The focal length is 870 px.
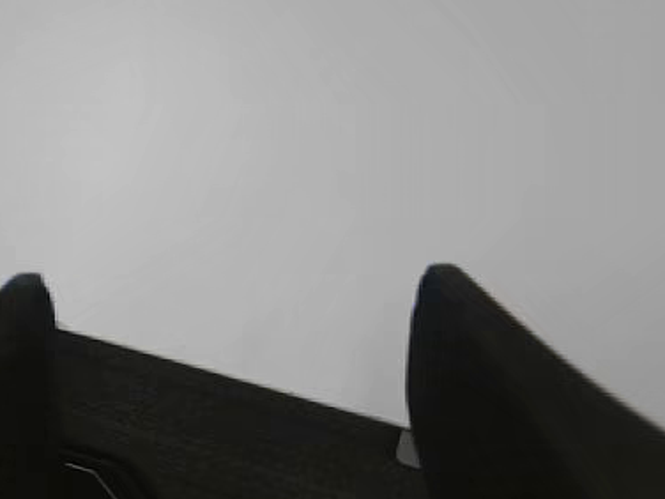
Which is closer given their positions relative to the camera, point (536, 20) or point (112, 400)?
point (536, 20)

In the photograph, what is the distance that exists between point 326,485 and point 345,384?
72.9 cm

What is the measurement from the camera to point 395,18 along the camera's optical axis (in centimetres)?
34.8

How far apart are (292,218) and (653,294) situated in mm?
132

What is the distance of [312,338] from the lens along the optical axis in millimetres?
317

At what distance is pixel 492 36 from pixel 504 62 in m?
0.012

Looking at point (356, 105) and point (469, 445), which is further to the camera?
point (356, 105)

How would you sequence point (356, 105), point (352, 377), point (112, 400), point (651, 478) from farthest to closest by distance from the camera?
point (112, 400)
point (356, 105)
point (352, 377)
point (651, 478)

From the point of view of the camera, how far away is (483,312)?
0.107 metres

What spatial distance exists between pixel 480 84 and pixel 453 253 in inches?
2.74

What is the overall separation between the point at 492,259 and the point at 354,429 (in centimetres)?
72.4

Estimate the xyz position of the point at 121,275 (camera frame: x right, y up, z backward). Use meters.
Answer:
(-0.078, -0.010, -0.316)

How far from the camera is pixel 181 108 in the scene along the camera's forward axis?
0.332 meters

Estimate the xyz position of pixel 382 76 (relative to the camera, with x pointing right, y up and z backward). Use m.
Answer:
(0.020, 0.068, -0.341)

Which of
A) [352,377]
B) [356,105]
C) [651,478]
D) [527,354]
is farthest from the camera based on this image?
[356,105]

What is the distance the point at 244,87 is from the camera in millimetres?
336

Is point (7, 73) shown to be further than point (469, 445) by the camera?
Yes

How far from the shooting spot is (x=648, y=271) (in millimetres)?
332

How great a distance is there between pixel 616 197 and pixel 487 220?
0.049 m

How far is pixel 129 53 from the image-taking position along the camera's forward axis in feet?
1.102

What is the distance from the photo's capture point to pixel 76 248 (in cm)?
31.7

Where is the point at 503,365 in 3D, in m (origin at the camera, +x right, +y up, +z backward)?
(0.018, -0.012, -0.095)

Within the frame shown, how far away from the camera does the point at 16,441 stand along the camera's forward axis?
10.0 cm
